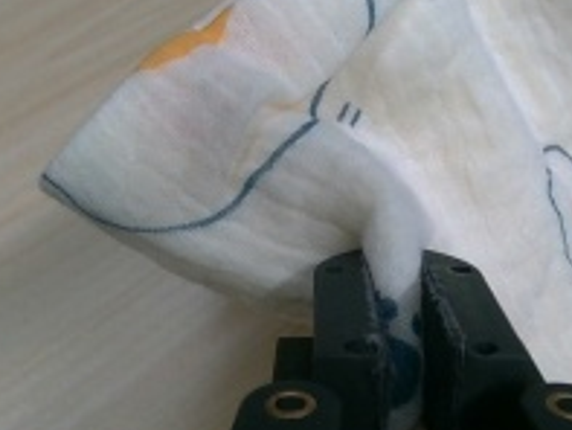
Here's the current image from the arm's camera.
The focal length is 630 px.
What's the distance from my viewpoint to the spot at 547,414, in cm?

6.3 cm

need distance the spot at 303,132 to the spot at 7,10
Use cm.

24.2 cm

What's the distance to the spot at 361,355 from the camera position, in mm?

74 mm

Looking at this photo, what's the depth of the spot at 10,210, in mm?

239 mm

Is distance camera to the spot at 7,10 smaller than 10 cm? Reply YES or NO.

NO

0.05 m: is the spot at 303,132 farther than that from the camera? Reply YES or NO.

YES

